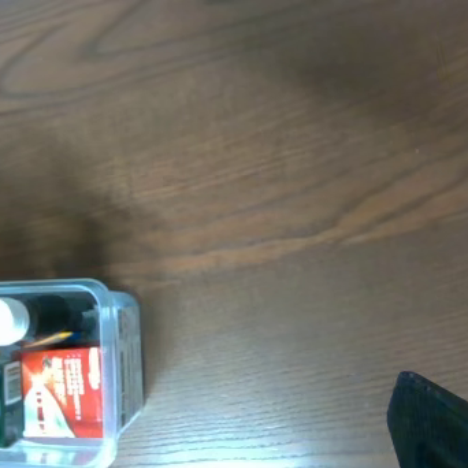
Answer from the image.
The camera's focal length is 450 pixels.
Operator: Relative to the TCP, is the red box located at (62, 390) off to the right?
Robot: No
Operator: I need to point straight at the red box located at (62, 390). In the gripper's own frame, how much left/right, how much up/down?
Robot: 83 millimeters to the left / 170 millimeters down
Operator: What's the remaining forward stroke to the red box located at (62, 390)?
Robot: 188 millimeters
